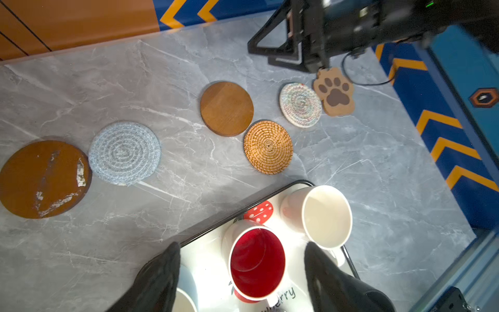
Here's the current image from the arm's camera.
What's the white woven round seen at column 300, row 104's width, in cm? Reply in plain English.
Width-wise, the white woven round seen at column 300, row 104 comes in at 11.0 centimeters.
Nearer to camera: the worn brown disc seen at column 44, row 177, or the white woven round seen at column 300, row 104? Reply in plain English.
Between the white woven round seen at column 300, row 104 and the worn brown disc seen at column 44, row 177, the nearer to the camera turns out to be the worn brown disc.
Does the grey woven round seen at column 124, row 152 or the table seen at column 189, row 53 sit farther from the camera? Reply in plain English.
Checking the grey woven round seen at column 124, row 152 against the table seen at column 189, row 53, the farther from the camera turns out to be the table.
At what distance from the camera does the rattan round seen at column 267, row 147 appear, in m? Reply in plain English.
The camera is separated from the rattan round seen at column 267, row 147 by 0.363 meters.
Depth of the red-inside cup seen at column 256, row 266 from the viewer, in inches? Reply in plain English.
Along the camera's viewing axis, the red-inside cup seen at column 256, row 266 is 11.8 inches out.
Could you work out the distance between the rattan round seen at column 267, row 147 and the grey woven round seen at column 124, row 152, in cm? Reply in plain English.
The direct distance between the rattan round seen at column 267, row 147 and the grey woven round seen at column 124, row 152 works out to 26.0 centimeters.
